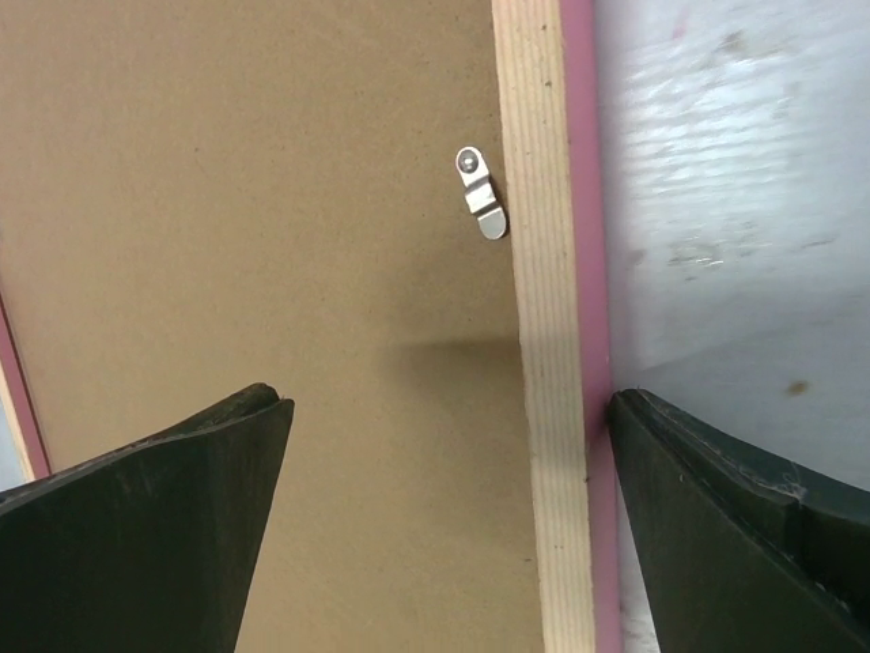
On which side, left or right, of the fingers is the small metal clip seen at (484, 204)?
right

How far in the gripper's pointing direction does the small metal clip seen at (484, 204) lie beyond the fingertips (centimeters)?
4.1 cm

